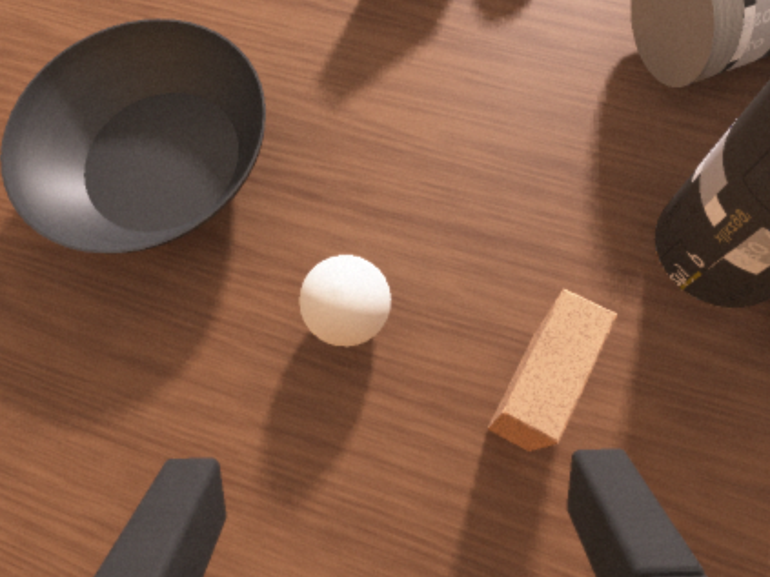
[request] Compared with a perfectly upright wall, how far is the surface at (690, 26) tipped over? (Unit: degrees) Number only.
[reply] 0
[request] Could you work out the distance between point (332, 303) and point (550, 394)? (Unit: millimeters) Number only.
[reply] 100
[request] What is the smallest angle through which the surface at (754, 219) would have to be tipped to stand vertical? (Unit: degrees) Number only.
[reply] 0
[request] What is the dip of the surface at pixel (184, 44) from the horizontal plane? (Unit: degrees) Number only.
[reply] 56
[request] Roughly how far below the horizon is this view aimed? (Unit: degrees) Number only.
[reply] 71
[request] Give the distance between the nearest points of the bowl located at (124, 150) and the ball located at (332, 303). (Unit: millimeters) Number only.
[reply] 53
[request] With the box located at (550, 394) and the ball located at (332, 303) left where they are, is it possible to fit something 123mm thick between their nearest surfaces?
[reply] No
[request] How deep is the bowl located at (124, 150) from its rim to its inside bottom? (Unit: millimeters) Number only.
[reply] 30
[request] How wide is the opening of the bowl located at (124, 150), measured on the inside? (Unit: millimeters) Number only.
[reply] 134
